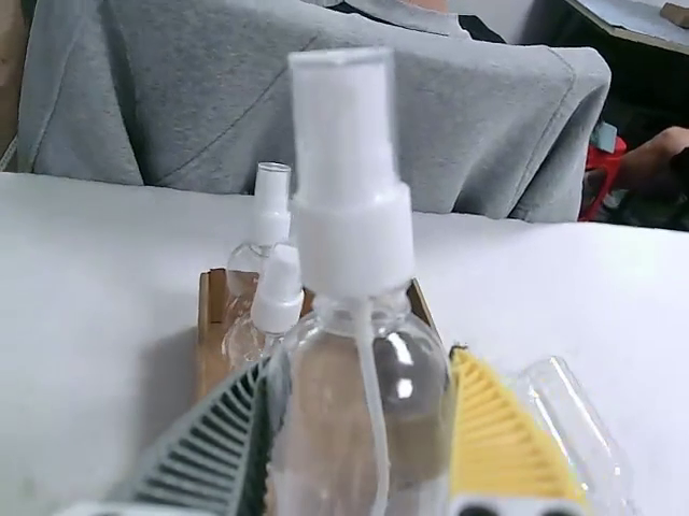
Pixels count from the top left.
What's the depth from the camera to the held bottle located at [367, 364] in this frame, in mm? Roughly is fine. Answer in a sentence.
From where the picture was taken, the held bottle located at [367, 364] is about 95 millimetres away.
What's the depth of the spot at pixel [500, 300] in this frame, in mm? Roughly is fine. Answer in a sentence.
From where the picture was taken, the spot at pixel [500, 300] is about 408 millimetres away.
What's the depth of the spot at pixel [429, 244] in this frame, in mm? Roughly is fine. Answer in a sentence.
From where the picture was taken, the spot at pixel [429, 244] is about 444 millimetres away.
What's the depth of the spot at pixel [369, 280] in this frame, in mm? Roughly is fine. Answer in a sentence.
From where the picture was taken, the spot at pixel [369, 280] is about 91 millimetres away.
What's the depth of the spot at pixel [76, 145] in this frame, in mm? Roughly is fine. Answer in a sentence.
From where the picture was taken, the spot at pixel [76, 145] is about 389 millimetres away.
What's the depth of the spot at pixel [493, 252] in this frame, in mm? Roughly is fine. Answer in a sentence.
From where the picture was taken, the spot at pixel [493, 252] is about 451 millimetres away.
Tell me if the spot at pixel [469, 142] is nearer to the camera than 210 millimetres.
No
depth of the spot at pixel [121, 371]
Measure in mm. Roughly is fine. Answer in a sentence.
The distance between the camera and the spot at pixel [121, 371] comes out to 310 millimetres.
